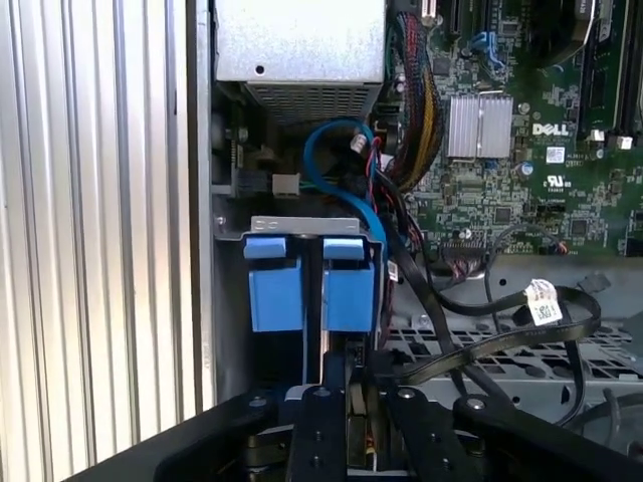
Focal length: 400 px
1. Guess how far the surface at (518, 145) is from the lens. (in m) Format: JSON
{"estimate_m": 0.287}
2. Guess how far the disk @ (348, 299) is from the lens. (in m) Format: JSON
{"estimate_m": 0.165}
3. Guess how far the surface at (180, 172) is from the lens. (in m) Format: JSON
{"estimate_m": 0.320}
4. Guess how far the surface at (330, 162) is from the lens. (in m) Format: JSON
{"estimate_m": 0.238}
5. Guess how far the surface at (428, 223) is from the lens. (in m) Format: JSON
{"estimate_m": 0.297}
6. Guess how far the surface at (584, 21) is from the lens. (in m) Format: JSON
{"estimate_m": 0.213}
